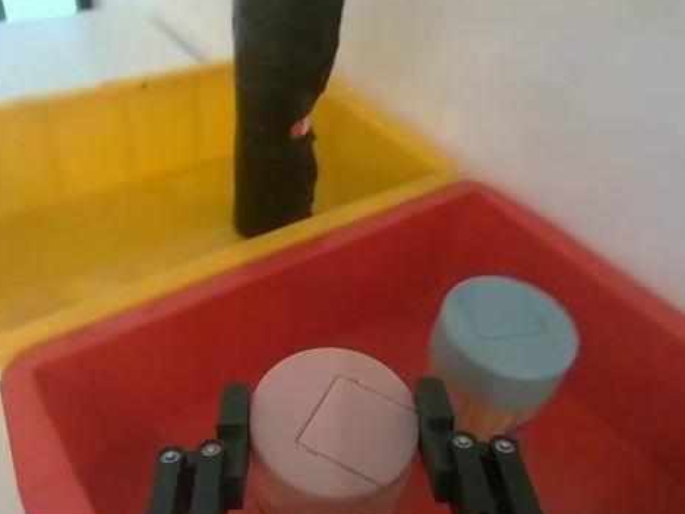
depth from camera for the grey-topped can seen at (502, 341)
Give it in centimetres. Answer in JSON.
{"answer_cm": 20.0}
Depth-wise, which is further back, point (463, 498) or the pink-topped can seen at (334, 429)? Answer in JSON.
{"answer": "pink-topped can seen at (334, 429)"}
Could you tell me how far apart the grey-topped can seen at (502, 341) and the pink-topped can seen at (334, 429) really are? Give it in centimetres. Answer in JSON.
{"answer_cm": 7.2}
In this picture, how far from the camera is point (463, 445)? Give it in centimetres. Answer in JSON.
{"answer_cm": 14.8}
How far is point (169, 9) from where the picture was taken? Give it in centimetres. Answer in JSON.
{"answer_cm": 57.1}
